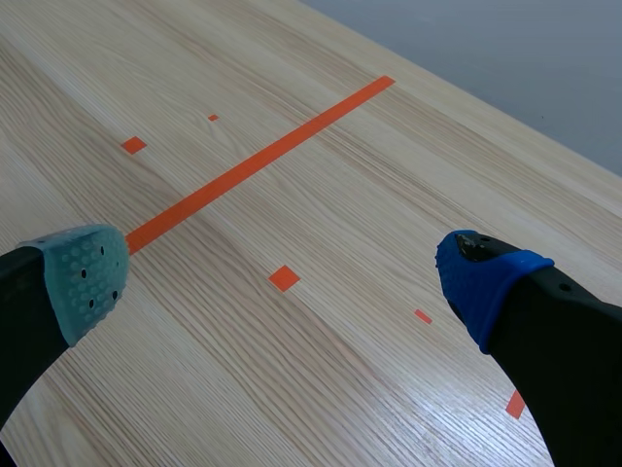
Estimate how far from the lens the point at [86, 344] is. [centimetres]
The camera is 27.1 centimetres from the point at [86, 344].

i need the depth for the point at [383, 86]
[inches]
I'd estimate 19.9 inches.

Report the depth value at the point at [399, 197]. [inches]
Maybe 15.5 inches.

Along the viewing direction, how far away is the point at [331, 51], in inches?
About 21.2 inches from the camera.

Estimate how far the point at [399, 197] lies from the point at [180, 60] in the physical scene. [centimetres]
~32.9 centimetres

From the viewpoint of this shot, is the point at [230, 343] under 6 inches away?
Nope

